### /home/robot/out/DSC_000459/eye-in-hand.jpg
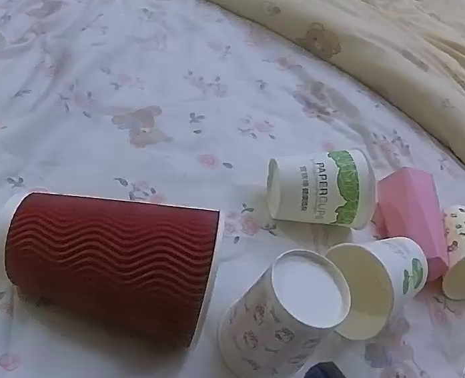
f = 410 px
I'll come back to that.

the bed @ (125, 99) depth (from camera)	16.3 inches
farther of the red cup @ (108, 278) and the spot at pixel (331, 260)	the spot at pixel (331, 260)
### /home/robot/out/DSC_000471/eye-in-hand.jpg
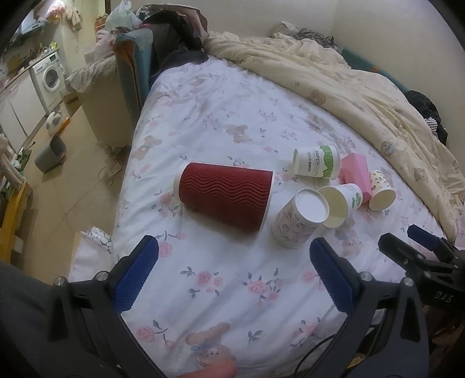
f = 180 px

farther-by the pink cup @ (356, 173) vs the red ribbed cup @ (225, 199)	3.5 inches
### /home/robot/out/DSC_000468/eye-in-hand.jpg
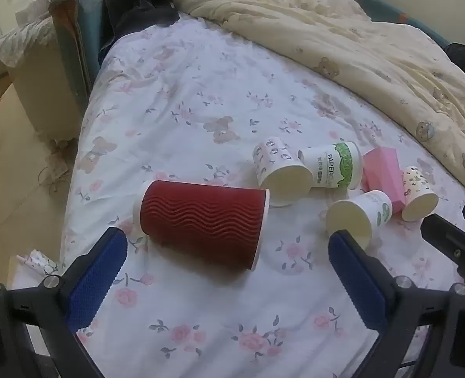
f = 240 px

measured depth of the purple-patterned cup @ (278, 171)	10.6 inches
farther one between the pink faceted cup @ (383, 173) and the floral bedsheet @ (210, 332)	the pink faceted cup
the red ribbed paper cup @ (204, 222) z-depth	8.4 inches
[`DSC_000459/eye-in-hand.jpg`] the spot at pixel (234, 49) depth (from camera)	22.3 inches
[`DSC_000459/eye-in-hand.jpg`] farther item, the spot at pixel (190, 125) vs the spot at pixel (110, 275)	the spot at pixel (190, 125)
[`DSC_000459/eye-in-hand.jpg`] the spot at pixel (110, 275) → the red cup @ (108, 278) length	0.1 inches
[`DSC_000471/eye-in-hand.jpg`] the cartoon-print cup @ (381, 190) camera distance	10.6 inches
